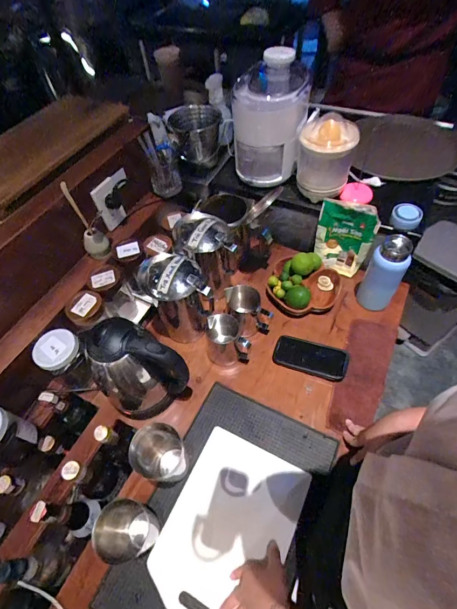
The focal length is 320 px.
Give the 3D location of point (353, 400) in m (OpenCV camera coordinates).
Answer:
(0.269, 0.207, 0.700)

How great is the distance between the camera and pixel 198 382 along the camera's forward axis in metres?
0.757

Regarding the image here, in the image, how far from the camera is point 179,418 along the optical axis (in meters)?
0.730

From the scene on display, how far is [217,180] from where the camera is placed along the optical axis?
0.931 metres

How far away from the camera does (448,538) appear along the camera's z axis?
0.709 feet

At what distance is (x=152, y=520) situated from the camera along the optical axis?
58.7 centimetres

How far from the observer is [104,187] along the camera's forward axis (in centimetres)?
77.4

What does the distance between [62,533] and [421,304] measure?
127.3 cm

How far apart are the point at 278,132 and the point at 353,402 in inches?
25.29

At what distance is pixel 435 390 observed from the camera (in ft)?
4.304

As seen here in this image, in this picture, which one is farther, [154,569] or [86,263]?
[86,263]

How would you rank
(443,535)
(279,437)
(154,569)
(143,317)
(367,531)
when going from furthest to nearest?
(143,317)
(279,437)
(154,569)
(367,531)
(443,535)

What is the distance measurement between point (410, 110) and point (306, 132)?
0.940 meters

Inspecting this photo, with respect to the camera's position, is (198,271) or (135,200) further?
(135,200)

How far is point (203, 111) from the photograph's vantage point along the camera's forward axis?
883 mm

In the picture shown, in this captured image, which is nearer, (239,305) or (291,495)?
(291,495)

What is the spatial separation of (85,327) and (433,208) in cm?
166.8

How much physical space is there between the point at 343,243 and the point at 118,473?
2.485 feet

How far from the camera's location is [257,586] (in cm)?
45.2

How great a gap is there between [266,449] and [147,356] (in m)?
0.318

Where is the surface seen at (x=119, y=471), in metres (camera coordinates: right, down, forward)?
(-0.231, 0.355, 0.692)

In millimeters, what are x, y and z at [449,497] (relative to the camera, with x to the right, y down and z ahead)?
(160, 139, 235)

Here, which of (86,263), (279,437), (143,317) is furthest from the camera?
(143,317)
